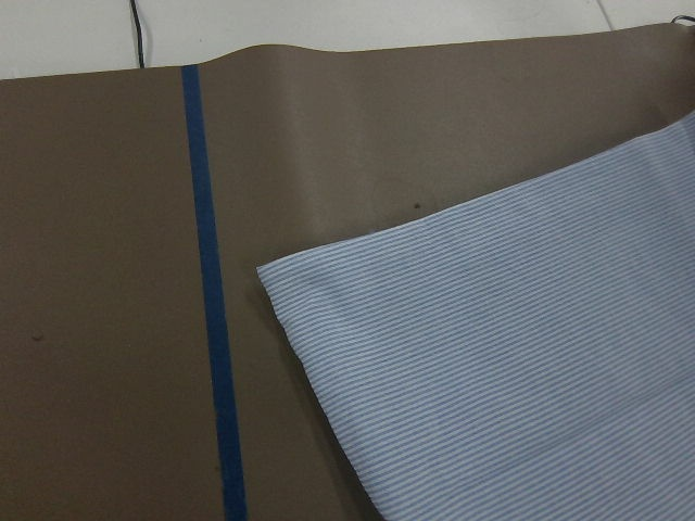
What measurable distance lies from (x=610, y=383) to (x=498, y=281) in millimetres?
77

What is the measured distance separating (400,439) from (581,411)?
96 mm

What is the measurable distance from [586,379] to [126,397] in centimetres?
23.2

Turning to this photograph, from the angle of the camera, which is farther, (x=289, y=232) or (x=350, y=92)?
(x=350, y=92)

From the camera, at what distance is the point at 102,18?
0.45 m

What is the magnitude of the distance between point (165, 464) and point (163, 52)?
1.158 ft

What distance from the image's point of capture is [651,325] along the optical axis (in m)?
0.28

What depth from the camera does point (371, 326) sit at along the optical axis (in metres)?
0.27

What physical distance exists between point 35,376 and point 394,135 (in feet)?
0.76

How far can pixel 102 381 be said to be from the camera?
244 mm

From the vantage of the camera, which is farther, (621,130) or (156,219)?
(621,130)

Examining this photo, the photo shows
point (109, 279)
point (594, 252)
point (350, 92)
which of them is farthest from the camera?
point (350, 92)

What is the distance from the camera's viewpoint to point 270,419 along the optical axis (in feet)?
0.80

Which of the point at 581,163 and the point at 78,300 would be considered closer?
the point at 78,300

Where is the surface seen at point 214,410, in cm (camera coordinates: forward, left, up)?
(24.3, 6.4, -7.1)

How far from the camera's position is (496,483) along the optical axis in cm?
24.2

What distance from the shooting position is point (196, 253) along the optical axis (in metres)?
0.27

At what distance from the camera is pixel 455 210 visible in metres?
0.29

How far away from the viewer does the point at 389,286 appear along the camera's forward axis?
0.895 ft

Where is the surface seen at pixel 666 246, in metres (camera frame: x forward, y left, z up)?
(0.297, -0.188, 0.010)

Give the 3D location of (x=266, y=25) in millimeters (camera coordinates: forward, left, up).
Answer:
(463, 75, 218)

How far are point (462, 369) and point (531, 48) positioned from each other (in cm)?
23.1

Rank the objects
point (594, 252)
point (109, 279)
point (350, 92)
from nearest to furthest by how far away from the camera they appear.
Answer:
1. point (109, 279)
2. point (594, 252)
3. point (350, 92)
